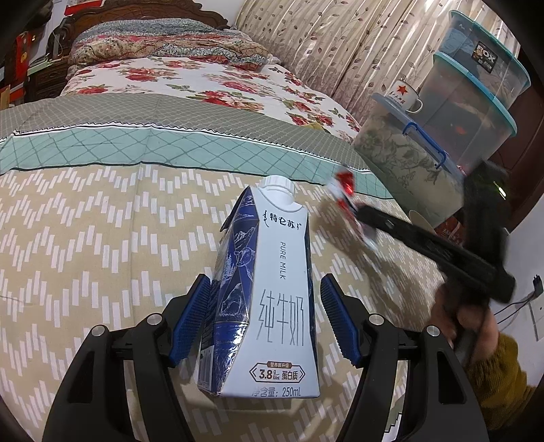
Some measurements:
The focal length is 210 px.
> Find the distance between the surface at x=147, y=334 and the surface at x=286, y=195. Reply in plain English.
Straight line: 11.6 cm.
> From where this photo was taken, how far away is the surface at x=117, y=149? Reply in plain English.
Approximately 16.3 cm.
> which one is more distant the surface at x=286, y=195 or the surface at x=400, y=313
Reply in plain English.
The surface at x=400, y=313 sits farther back.
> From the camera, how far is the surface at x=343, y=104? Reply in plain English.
It's about 116.8 cm away.
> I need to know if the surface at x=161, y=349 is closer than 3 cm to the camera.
No.
